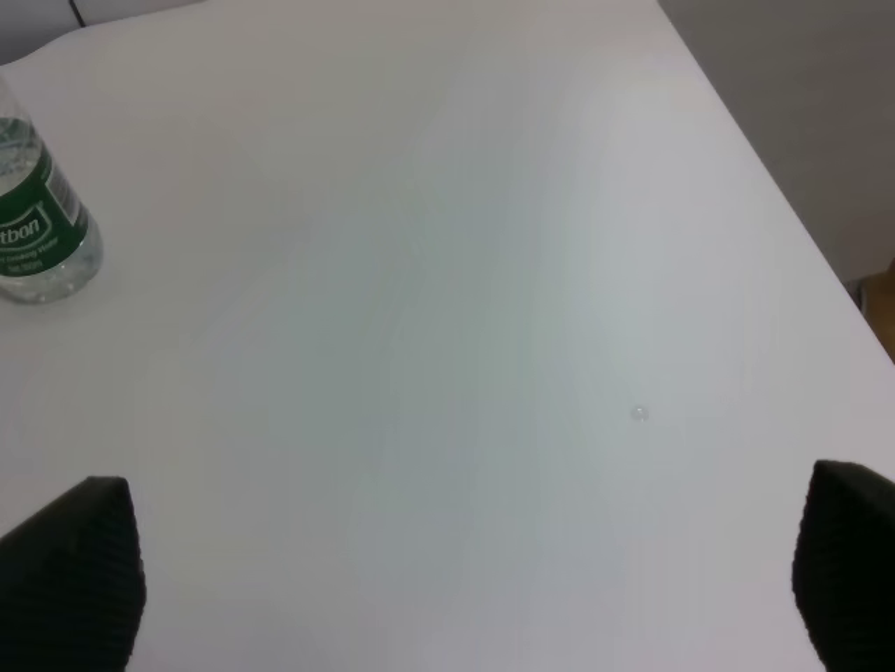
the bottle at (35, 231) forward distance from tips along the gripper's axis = 32cm
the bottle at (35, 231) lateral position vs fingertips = left: 21cm
